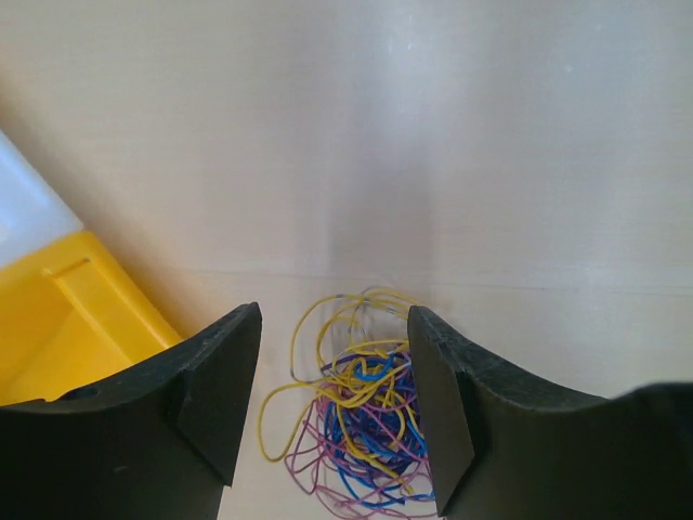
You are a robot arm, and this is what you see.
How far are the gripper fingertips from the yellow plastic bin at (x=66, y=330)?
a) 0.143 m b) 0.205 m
b
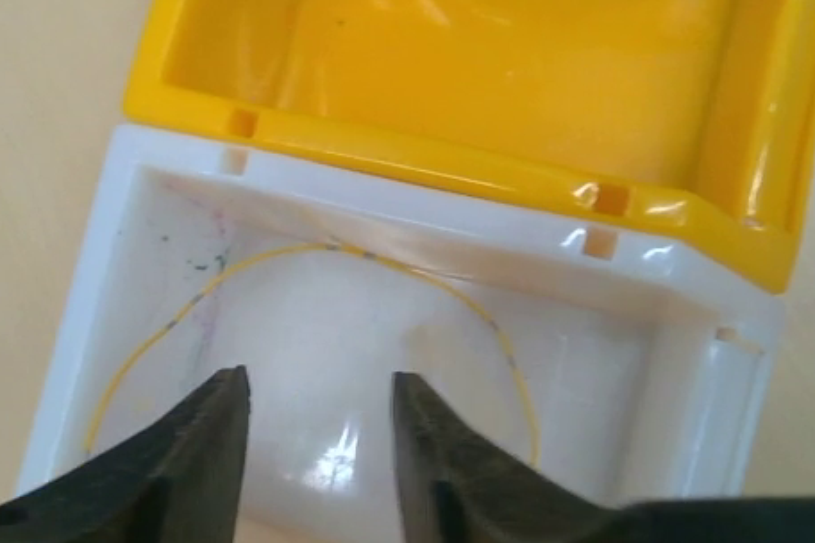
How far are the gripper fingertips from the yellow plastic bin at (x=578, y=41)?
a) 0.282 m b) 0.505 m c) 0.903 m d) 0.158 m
d
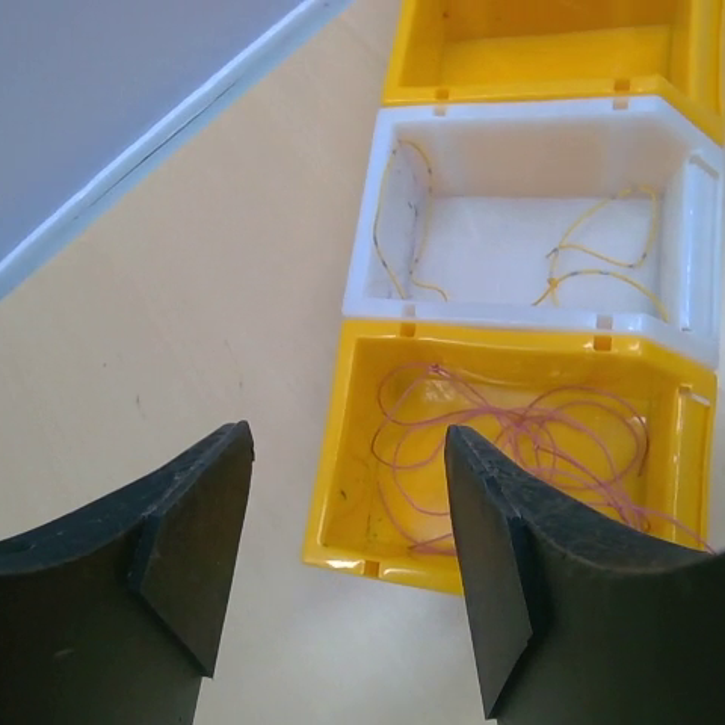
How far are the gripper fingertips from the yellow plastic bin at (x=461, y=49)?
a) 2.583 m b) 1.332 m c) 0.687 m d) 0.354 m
d
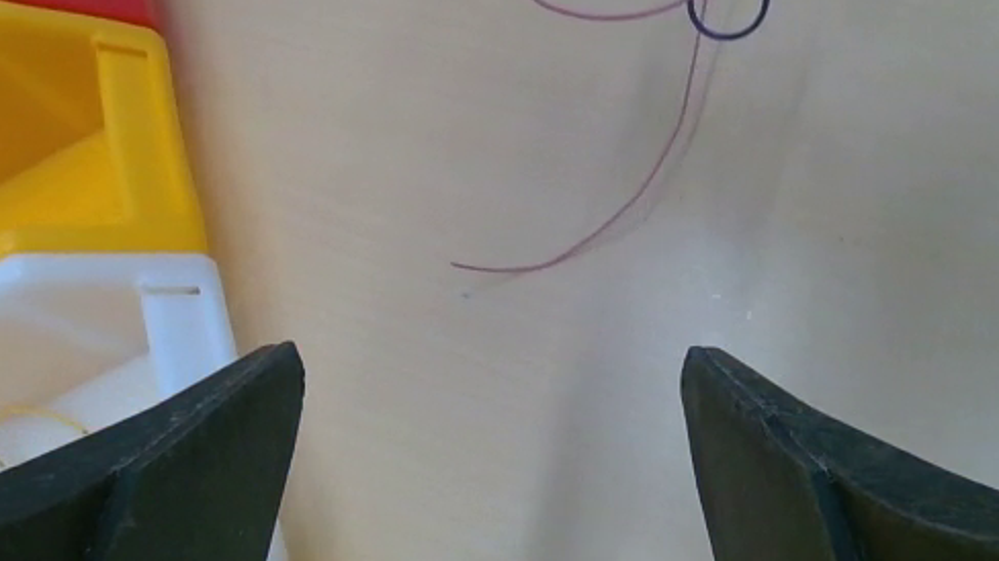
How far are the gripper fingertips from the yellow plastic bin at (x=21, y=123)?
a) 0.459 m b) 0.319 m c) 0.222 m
b
